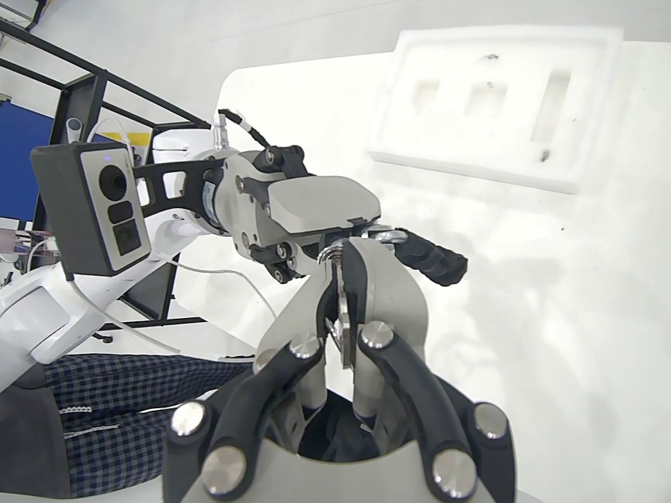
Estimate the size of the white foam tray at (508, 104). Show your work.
True size ≈ 30.4 cm
Opposite edges: (387, 76), (602, 112)
Apparent size = √((602 − 387)² + (112 − 76)²) = 218 px
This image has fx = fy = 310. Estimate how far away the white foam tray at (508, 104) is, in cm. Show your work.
Distance from the camera = focal length × true size / apparent size = 310 × 30.4 / 218 = 43.2 cm
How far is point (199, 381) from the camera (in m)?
0.864
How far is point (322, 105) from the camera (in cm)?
59.4
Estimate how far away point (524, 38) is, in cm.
38.9
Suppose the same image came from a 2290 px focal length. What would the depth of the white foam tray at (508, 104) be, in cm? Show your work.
Distance from the camera = focal length × true size / apparent size = 2290 × 30.4 / 218 = 319.3 cm
